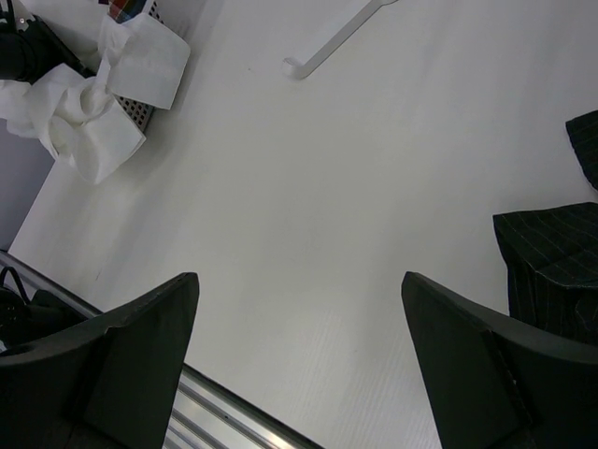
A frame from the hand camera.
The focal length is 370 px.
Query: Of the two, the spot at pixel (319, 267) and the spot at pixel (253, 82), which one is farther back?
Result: the spot at pixel (253, 82)
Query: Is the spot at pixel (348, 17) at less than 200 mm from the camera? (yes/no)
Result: no
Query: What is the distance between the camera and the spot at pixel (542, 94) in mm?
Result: 373 mm
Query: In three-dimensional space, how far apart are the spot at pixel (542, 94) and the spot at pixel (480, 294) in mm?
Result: 217 mm
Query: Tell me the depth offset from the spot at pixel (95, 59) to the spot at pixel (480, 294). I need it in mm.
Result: -228 mm
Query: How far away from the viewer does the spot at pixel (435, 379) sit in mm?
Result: 113 mm
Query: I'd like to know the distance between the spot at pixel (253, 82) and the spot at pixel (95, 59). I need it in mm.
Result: 254 mm
